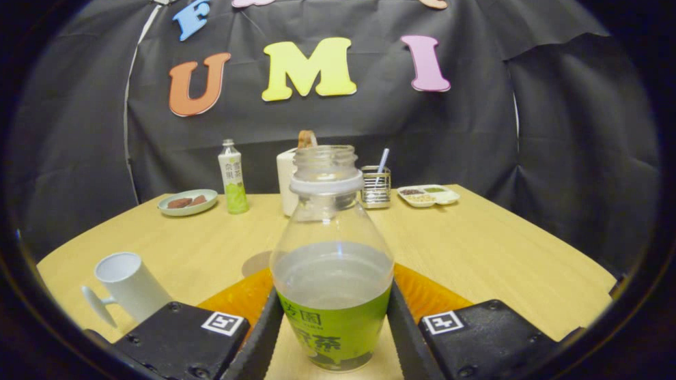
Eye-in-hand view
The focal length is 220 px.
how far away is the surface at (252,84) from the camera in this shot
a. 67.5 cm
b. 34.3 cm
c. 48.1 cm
a
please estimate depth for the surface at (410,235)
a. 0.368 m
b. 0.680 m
a
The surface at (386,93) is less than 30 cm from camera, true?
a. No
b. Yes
a
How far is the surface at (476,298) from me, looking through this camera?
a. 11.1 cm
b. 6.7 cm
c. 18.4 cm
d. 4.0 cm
c
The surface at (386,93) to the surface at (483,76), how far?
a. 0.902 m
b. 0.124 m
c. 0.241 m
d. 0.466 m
d
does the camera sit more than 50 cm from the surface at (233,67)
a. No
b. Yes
b
